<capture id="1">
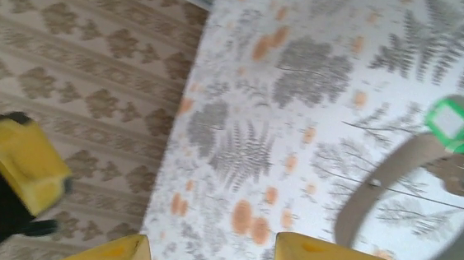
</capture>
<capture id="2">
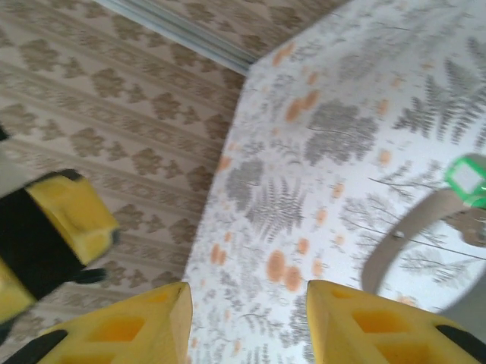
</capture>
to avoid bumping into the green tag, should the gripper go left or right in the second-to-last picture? left
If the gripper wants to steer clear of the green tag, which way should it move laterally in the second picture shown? left
